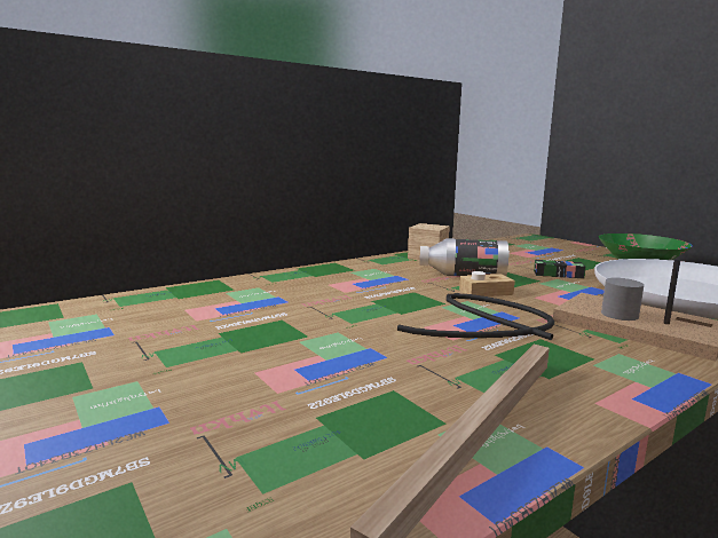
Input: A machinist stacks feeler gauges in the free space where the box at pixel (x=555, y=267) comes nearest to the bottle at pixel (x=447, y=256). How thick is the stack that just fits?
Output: around 5.1 centimeters
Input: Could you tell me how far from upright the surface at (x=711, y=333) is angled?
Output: around 89 deg
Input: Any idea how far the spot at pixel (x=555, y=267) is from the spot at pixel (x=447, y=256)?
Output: around 17.5 centimeters
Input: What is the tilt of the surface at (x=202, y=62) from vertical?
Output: around 0 deg
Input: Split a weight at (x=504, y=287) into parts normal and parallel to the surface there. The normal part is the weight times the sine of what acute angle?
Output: around 1 deg
